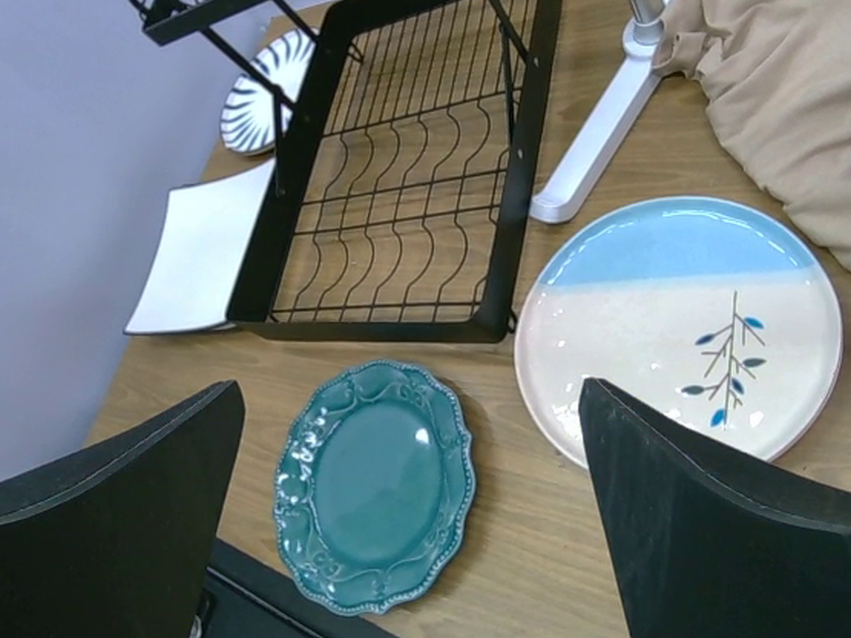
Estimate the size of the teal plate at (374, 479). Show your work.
Real size ~ 19.8 cm
Opposite edges: (374, 362), (374, 612)
Apparent size = 612 - 362 = 250 px
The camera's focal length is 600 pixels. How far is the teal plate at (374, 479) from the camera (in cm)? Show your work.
Depth = focal length * real size / apparent size = 600 * 19.8 / 250 = 47.5 cm
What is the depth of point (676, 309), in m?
0.413
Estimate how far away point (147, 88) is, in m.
0.832
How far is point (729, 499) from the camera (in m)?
0.074
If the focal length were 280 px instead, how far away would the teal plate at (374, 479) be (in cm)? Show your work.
Depth = focal length * real size / apparent size = 280 * 19.8 / 250 = 22.2 cm
